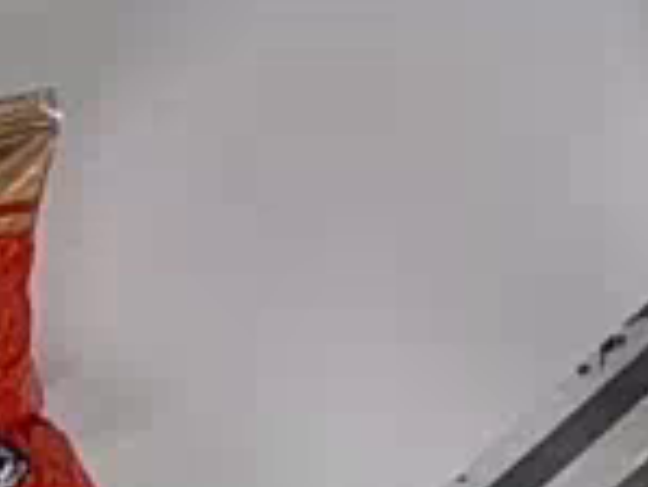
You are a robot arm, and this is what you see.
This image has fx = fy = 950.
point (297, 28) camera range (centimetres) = 29.9
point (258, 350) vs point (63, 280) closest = point (63, 280)
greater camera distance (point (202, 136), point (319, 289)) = point (319, 289)
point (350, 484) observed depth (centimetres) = 53.7
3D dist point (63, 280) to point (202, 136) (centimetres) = 7.0
